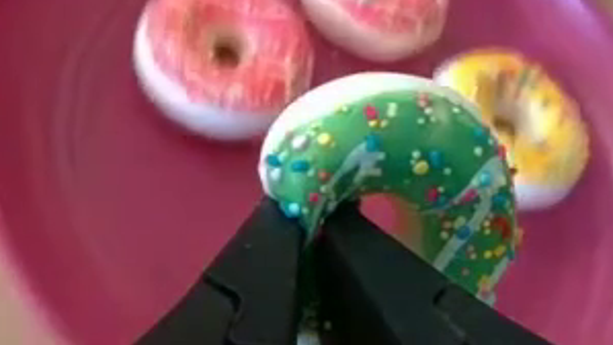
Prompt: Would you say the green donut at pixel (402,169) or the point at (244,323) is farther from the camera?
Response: green donut at pixel (402,169)

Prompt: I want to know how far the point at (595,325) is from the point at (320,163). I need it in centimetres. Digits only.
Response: 12

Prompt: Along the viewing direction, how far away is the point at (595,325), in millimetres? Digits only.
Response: 185

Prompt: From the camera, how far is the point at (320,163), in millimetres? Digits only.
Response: 101

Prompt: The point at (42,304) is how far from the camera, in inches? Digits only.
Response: 5

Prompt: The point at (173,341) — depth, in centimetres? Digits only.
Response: 6

